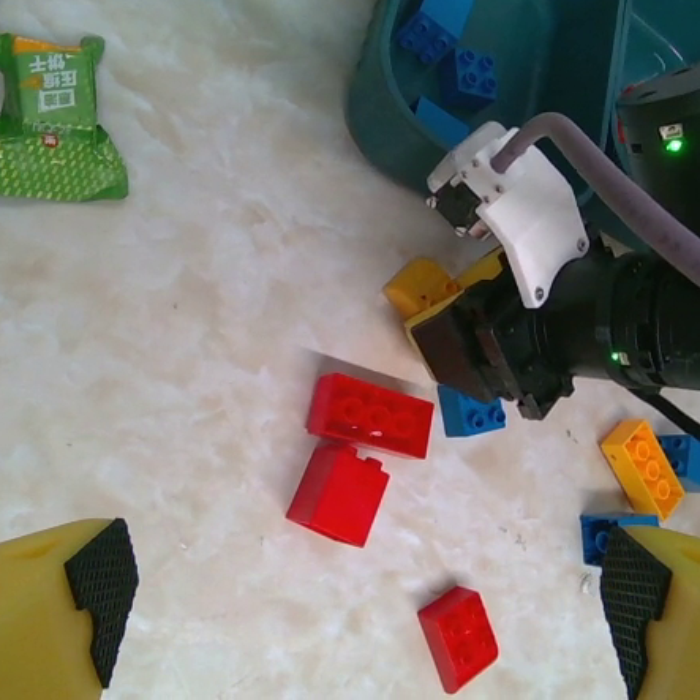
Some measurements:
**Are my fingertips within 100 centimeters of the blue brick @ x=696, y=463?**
yes

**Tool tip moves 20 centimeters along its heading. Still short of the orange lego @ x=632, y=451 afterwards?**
yes

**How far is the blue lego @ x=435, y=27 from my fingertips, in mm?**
about 368 millimeters

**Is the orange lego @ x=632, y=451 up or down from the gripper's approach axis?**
down

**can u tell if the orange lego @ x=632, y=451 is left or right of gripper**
right

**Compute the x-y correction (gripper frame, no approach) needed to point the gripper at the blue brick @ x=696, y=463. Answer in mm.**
right: 231 millimeters and down: 206 millimeters

